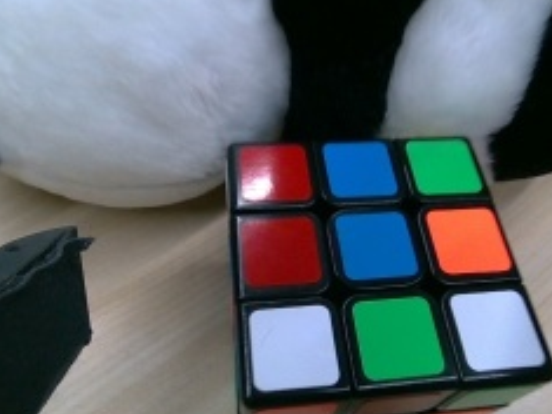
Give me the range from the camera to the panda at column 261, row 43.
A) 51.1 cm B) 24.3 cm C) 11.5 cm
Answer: C
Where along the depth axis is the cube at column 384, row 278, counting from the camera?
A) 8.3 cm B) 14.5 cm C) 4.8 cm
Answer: A
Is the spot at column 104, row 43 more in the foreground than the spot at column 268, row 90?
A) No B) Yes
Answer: B
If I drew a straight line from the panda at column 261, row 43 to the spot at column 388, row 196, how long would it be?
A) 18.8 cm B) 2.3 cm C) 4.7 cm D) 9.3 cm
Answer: C
